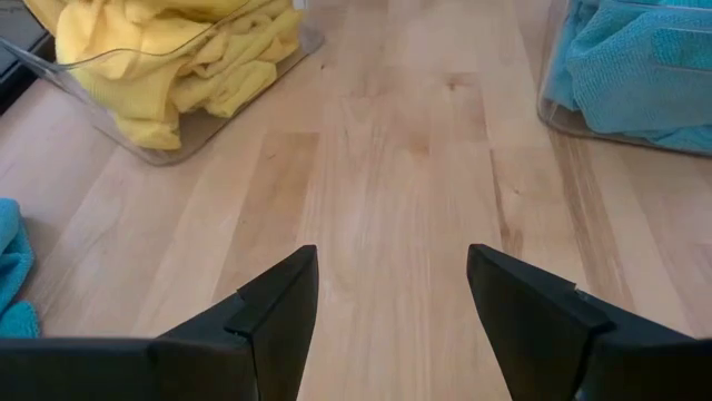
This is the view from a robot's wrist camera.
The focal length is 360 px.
Is the gripper located right or left of the turquoise towel at pixel (18, 316) in the camera view?
Answer:
right
With the turquoise towel at pixel (18, 316) as reference, answer right or left: where is the cloth at pixel (631, 61) in the image?
Answer:
right
To get the turquoise towel at pixel (18, 316) to the cloth at pixel (631, 61), which way does it have to go in the frame: down or up?
Answer:
up
moving the gripper 200 millimetres forward: do the fingertips end up short of the turquoise towel at pixel (18, 316)?
Answer:
nope
